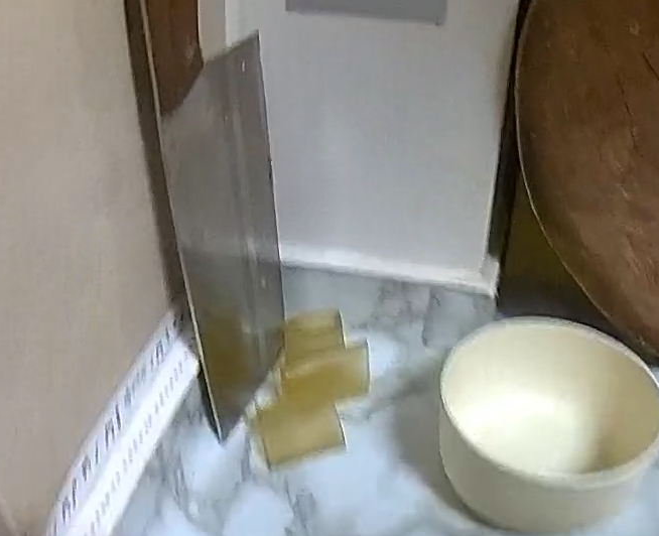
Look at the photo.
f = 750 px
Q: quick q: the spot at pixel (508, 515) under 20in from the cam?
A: Yes.
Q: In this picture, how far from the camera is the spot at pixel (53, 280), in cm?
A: 26.7cm.
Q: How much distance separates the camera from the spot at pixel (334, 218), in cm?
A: 43.4cm.
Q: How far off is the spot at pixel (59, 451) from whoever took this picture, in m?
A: 0.279m.
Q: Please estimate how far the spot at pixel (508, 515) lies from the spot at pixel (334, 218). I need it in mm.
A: 193mm.
